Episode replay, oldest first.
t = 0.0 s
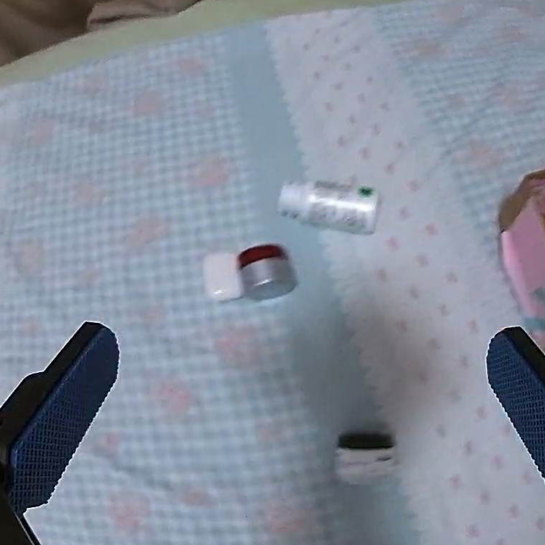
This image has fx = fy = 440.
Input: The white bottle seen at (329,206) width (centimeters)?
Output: 5.4 cm
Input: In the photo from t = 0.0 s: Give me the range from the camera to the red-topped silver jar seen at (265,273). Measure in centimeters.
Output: 45.7 cm
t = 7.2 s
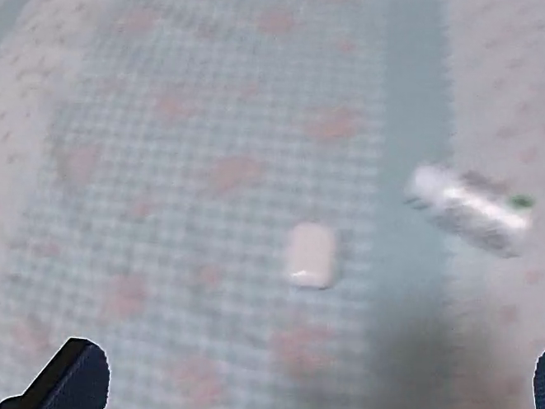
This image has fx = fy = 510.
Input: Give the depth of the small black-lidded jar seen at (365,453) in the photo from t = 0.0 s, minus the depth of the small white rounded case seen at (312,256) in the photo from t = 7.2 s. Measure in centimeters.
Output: -8.8 cm
